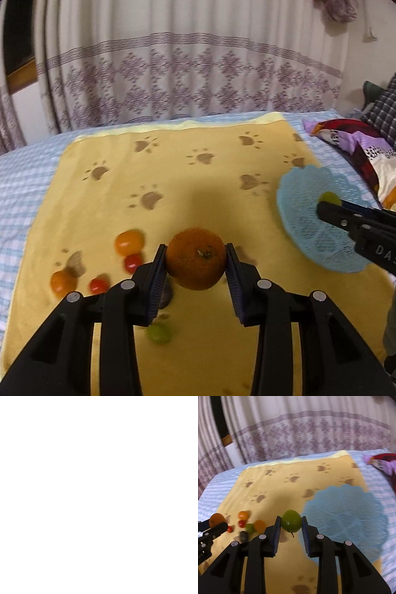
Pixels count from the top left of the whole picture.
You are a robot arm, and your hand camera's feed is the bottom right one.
From where this photo was taken, how far away is the green fruit at x=291, y=521? [cm] Format: JSON Answer: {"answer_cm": 10.8}
From where this photo was taken, how far away is the spot at x=260, y=548? [cm] Format: JSON Answer: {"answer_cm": 6.1}
From where this photo was taken, how far away is the spot at x=249, y=425? [cm] Format: JSON Answer: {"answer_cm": 55.1}
From where this photo was taken, how far away is the spot at x=248, y=532? [cm] Format: JSON Answer: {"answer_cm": 24.1}
From where this photo was taken, how far away is the spot at x=217, y=462? [cm] Format: JSON Answer: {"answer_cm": 76.8}
